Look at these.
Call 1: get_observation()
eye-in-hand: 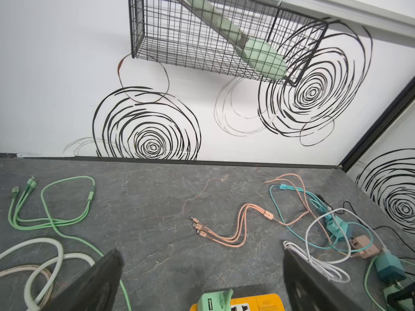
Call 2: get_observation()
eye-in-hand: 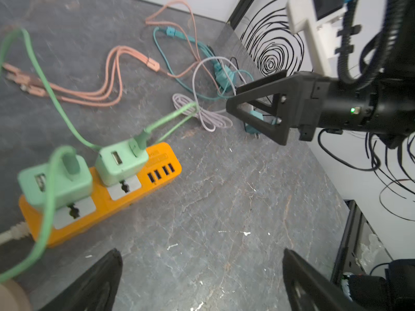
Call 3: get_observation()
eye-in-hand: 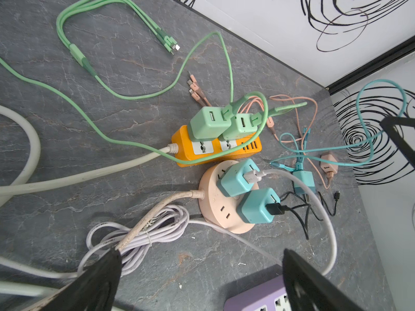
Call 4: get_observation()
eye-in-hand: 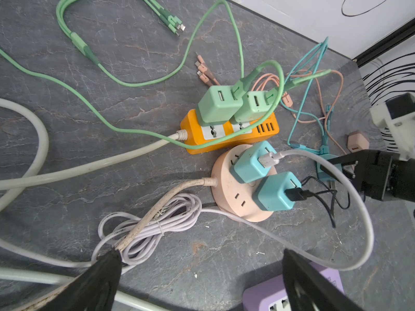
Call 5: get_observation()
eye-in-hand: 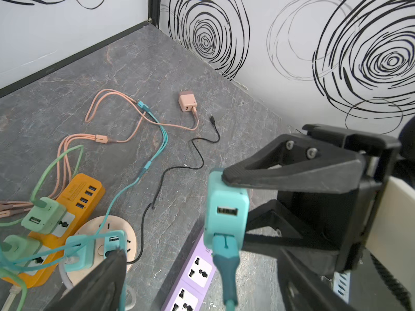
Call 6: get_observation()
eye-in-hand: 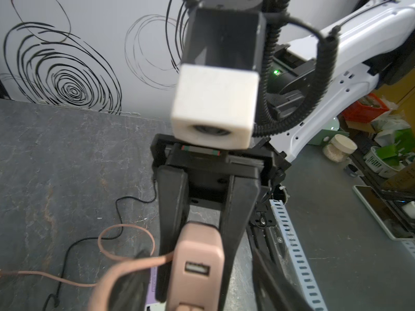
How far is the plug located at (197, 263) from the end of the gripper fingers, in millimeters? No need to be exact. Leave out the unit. 7
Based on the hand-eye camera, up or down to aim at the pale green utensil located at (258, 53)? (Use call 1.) up
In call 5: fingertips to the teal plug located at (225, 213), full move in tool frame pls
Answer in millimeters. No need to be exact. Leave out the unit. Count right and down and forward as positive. [+15, -11, +21]
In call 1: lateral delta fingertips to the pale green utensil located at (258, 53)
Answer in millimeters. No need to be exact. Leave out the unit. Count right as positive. +87
